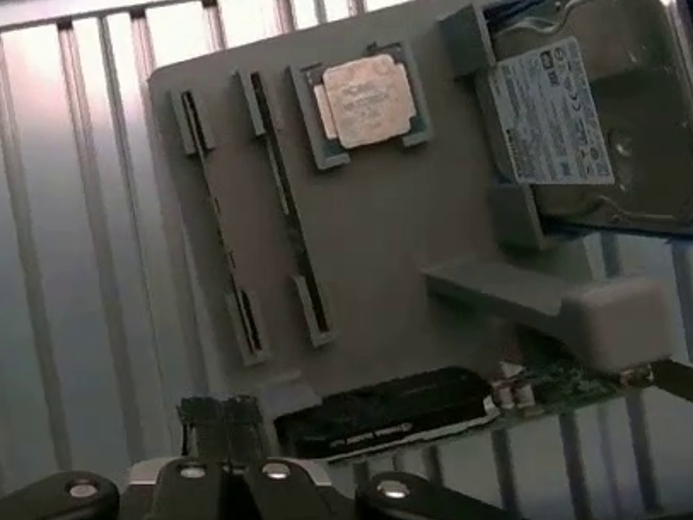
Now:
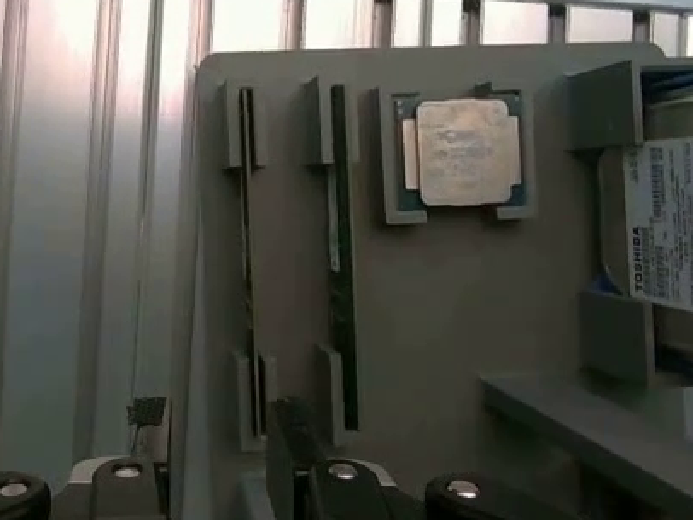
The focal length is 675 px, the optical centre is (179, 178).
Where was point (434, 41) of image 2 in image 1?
[329, 17]
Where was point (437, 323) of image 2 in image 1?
[378, 236]
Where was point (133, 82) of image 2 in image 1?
[101, 106]
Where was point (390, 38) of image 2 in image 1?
[294, 23]
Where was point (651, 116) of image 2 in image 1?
[497, 43]
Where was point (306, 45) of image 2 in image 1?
[228, 43]
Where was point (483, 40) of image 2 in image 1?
[367, 7]
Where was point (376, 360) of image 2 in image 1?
[336, 276]
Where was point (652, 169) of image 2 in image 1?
[507, 83]
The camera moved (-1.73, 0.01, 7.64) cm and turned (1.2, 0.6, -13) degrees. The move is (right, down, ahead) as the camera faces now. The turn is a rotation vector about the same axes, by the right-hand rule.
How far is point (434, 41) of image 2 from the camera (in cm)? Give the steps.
In image 1: (329, 17)
Lens distortion: small
Corrected for the turn = (329, 17) rotated by (-1.2, -0.6, 13) degrees = (352, 69)
Parallax in x = 352 - 434 = -82 px
Pixels from centre = 352 - 179 = 173 px
Depth = (focal length * move right - pixels from centre * move ahead) / parallax = (675 * (-1.73) - 173 * 7.64) / (-82) = (-1167.75 - 1321.72) / (-82) = -2489.47 / (-82) = 30.4 cm
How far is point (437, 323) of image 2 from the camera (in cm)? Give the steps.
In image 1: (378, 236)
Lens distortion: small
Corrected for the turn = (378, 236) rotated by (-1.2, -0.6, 13) degrees = (351, 292)
Parallax in x = 351 - 437 = -86 px
Pixels from centre = 351 - 179 = 172 px
Depth = (focal length * move right - pixels from centre * move ahead) / parallax = (675 * (-1.73) - 172 * 7.64) / (-86) = (-1167.75 - 1314.08) / (-86) = -2481.83 / (-86) = 28.9 cm
